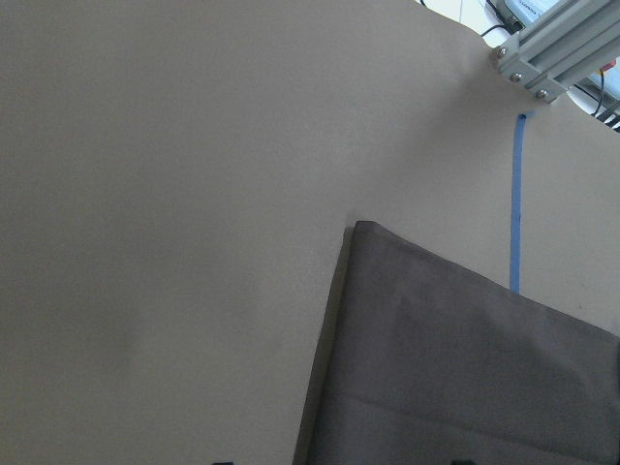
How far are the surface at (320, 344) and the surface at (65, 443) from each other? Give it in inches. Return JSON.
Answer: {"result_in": 5.2}
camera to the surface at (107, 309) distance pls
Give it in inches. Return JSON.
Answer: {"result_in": 8.5}
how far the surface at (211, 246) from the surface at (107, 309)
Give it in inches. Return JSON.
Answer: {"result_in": 2.4}
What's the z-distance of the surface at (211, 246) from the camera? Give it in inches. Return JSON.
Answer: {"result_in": 9.7}
